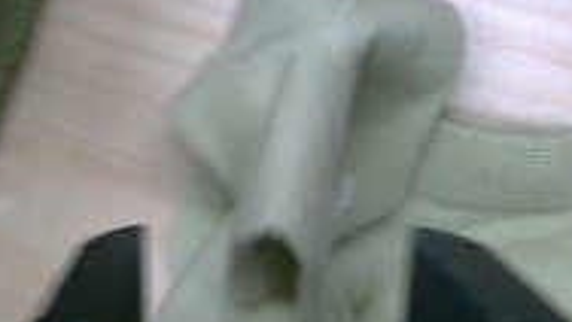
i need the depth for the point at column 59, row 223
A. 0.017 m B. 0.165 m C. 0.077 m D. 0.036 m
B. 0.165 m

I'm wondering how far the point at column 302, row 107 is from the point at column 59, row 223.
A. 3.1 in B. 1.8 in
A. 3.1 in

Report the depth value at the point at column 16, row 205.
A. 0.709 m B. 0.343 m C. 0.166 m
C. 0.166 m

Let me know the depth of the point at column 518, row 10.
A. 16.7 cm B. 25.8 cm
A. 16.7 cm

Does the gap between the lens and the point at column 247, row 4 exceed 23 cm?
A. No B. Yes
A. No

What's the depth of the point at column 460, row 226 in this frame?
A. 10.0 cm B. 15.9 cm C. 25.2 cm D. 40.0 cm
B. 15.9 cm

